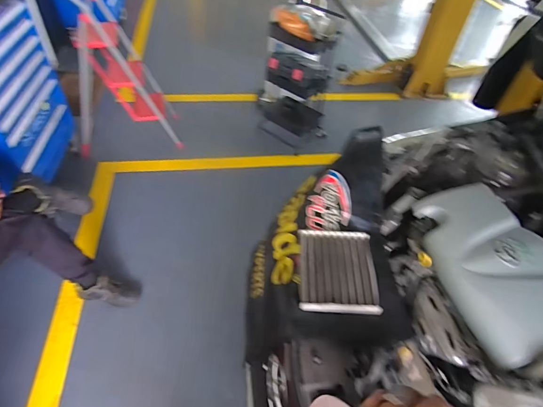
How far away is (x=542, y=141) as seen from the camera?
103.5cm

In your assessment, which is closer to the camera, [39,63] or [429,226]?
[429,226]

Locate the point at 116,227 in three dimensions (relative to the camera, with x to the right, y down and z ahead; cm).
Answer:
(-90.1, 13.9, 201.3)

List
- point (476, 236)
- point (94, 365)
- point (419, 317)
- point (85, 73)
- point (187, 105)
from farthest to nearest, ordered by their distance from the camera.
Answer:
point (187, 105) → point (85, 73) → point (94, 365) → point (419, 317) → point (476, 236)

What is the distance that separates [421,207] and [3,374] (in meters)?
1.69

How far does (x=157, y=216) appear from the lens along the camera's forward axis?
2.11 meters

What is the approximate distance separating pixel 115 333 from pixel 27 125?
3.626 ft

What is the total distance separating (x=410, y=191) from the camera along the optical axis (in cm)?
114.1

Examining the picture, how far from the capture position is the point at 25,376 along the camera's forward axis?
4.672 feet

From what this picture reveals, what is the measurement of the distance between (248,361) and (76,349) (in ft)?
3.70

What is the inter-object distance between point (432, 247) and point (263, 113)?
1890mm

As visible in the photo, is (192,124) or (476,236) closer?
(476,236)

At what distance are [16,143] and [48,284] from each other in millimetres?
665

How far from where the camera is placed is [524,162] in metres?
1.08

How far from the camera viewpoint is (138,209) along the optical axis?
6.857ft

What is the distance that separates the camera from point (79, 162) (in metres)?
2.30

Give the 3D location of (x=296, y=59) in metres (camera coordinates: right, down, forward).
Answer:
(0.156, -0.905, 2.173)

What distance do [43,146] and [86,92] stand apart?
39.7cm

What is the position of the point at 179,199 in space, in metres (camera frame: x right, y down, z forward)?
(-0.580, -0.022, 2.176)

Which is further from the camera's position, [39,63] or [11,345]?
[39,63]

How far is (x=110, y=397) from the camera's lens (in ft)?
5.26

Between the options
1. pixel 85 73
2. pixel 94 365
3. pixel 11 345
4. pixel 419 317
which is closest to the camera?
pixel 419 317

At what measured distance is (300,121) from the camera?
2.49m
